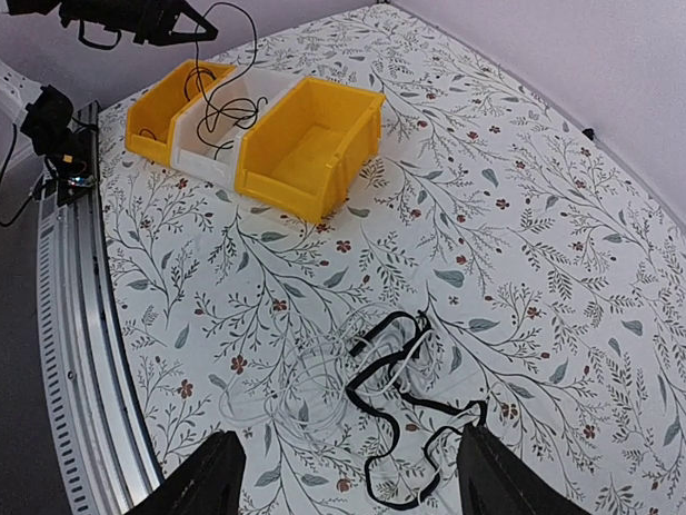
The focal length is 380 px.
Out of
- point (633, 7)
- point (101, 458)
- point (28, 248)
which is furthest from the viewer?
point (28, 248)

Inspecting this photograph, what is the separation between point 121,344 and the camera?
375 mm

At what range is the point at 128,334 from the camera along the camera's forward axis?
1.250 ft

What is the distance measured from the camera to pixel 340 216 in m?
0.44

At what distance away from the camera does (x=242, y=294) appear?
398mm

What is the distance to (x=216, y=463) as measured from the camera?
0.08 m

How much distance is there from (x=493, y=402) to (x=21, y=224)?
74.8 centimetres

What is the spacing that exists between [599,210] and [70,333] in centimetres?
69.5

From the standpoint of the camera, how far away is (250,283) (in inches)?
15.90

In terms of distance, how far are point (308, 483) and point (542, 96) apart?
0.66m

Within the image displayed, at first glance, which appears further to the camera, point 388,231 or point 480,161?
point 480,161

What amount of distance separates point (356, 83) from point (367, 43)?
151mm

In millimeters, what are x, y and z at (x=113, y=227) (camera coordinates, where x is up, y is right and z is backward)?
(42, -322, -466)

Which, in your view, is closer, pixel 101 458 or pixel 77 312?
pixel 101 458

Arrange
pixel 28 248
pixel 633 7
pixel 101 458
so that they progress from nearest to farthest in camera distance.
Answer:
1. pixel 101 458
2. pixel 633 7
3. pixel 28 248

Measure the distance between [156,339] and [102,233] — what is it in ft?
0.68

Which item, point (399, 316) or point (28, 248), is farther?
point (28, 248)

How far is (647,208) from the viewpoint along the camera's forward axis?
412mm

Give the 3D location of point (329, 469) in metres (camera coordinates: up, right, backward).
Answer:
(-0.188, -0.012, -0.299)

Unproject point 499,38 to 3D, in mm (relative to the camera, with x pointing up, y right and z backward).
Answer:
(409, 293, -586)

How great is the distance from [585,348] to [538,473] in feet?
0.45

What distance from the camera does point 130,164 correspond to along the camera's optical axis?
0.53m

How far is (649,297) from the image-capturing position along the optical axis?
1.142 feet
